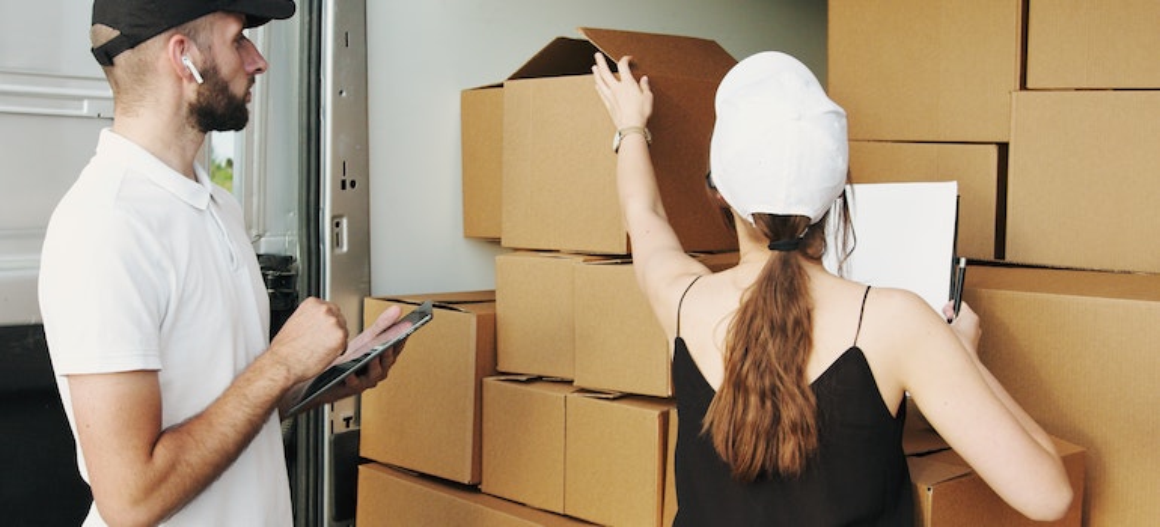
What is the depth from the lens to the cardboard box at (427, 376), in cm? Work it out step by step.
Opposite edges: (455, 292), (455, 481)
Real span across the view ≈ 34.2 cm
Apparent span = 481 − 292 = 189 px
Focal length ≈ 1250 px
Distance from the camera = focal length × real span ÷ apparent span = 1250 × 34.2 ÷ 189 = 226.2 cm
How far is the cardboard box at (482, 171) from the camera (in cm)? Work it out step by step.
Opposite edges: (482, 87), (482, 240)
Real span across the view ≈ 30.0 cm
Apparent span = 240 − 87 = 153 px
Distance from the camera = focal length × real span ÷ apparent span = 1250 × 30.0 ÷ 153 = 245.1 cm
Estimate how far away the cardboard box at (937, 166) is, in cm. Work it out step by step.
Opposite edges: (851, 181), (1005, 181)
Real span across the view ≈ 26.8 cm
Apparent span = 1005 − 851 = 154 px
Distance from the camera = focal length × real span ÷ apparent span = 1250 × 26.8 ÷ 154 = 217.5 cm
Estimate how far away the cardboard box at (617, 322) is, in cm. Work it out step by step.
Opposite edges: (622, 264), (622, 392)
Real span across the view ≈ 20.9 cm
Apparent span = 392 − 264 = 128 px
Distance from the camera = focal length × real span ÷ apparent span = 1250 × 20.9 ÷ 128 = 204.1 cm
